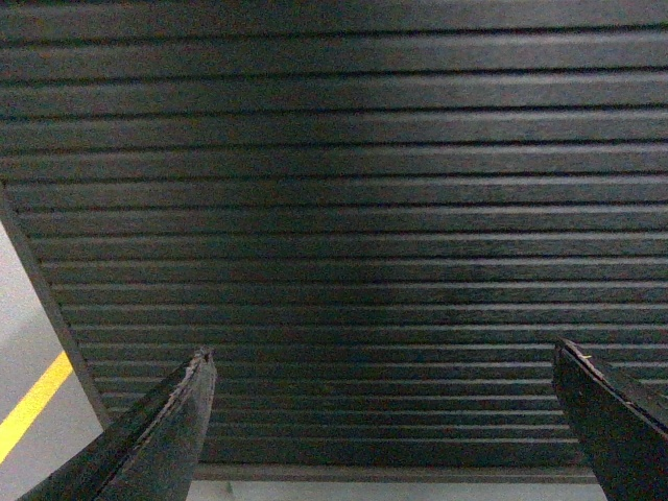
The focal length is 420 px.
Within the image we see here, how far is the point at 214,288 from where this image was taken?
35.2 centimetres

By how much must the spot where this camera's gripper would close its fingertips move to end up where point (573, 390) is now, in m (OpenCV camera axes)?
(0.041, 0.006, -0.010)

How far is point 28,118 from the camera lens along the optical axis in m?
0.29

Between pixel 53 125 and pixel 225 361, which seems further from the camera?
pixel 225 361

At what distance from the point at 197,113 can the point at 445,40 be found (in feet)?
0.55

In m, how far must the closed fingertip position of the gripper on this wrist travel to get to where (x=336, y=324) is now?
0.26

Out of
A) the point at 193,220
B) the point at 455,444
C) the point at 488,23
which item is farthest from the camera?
the point at 455,444

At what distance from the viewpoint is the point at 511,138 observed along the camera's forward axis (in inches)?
11.19

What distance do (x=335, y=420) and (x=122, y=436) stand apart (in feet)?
1.23

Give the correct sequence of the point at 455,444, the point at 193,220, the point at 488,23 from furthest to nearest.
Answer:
1. the point at 455,444
2. the point at 193,220
3. the point at 488,23

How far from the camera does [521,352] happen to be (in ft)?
1.23

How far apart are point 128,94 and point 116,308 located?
18.4cm

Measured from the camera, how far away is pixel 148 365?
0.40 meters

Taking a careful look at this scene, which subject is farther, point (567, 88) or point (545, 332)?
point (545, 332)

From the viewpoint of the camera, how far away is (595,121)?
0.914 feet

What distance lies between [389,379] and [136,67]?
0.32 meters

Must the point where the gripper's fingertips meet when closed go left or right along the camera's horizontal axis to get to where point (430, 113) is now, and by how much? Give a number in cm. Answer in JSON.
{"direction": "right", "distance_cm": 4.8}

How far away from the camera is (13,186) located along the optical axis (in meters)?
0.31

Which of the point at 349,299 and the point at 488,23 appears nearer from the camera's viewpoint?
the point at 488,23

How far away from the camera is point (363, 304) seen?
0.35 m

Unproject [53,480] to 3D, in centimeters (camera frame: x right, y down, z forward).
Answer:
(-4.4, 3.4, 6.3)

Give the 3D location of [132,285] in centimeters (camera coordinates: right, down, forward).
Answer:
(-18.0, 2.3, 35.3)

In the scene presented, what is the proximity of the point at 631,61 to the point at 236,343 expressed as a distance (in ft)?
1.19

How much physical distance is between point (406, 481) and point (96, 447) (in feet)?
1.50

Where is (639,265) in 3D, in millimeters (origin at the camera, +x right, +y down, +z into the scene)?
(236, 6, 332)

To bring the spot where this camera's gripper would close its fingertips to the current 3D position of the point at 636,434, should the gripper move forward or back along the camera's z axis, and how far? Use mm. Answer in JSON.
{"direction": "back", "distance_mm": 27}

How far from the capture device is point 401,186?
11.88 inches
